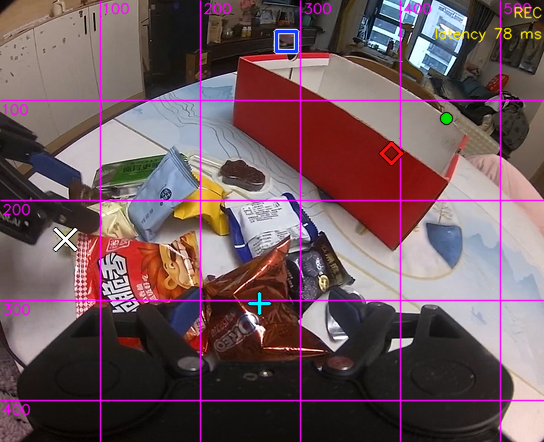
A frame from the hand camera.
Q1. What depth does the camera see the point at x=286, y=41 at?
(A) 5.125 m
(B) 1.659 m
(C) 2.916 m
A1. C

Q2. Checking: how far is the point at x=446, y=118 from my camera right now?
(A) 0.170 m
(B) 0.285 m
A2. B

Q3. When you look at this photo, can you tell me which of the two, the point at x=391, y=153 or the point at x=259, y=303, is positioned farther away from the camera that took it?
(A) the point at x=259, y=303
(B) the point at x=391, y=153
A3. B

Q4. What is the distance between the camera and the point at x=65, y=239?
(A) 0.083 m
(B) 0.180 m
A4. B

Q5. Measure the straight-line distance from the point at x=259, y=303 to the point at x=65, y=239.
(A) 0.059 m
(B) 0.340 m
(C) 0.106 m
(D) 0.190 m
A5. D

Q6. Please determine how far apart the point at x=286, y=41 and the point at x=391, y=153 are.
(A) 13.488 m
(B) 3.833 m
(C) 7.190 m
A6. B

